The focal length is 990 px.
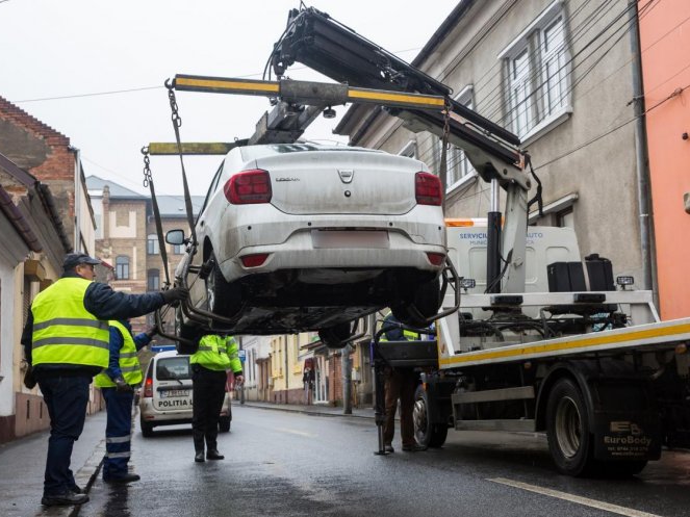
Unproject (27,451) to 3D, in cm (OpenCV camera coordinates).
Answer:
(-433, 264, 1350)

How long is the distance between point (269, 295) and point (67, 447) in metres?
1.89

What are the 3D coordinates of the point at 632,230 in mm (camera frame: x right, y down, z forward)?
(4652, -455, 15909)

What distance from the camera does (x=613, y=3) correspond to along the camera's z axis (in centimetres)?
1643

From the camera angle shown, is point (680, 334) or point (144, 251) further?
point (144, 251)

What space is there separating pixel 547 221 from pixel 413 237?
41.8ft

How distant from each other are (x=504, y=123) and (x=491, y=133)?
359 inches

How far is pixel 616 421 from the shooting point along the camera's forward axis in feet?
24.9

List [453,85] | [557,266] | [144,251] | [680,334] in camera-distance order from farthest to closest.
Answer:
[144,251] → [453,85] → [557,266] → [680,334]

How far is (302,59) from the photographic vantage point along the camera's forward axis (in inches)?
461

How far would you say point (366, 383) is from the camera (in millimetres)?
33993

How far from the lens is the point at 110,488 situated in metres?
9.02

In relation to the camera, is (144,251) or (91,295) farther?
(144,251)

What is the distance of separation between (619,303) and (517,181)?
225 cm

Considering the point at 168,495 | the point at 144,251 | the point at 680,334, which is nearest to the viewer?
the point at 680,334

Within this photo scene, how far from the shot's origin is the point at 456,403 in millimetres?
10868

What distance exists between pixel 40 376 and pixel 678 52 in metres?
10.9

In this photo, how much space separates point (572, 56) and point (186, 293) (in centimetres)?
1217

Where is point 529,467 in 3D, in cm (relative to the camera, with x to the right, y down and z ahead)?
(175, 199, 934)

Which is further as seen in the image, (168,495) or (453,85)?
(453,85)

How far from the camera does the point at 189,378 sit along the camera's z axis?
18.2m

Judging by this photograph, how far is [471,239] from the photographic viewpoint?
12.6 meters

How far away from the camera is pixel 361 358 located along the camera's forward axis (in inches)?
1368
